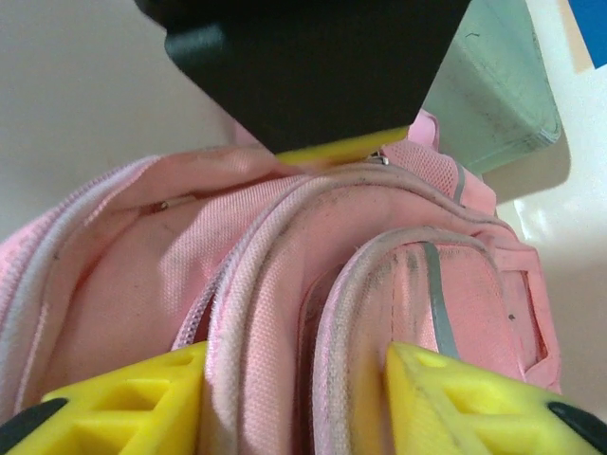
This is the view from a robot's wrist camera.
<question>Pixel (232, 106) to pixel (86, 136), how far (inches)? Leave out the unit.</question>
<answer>4.6</answer>
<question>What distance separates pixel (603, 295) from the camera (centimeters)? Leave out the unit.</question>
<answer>37.7</answer>
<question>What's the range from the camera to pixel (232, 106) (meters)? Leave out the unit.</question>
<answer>0.080</answer>
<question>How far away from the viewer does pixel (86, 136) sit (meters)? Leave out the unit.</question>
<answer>0.164</answer>
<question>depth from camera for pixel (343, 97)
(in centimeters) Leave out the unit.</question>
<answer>7.9</answer>
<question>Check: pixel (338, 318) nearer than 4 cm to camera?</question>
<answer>No.</answer>
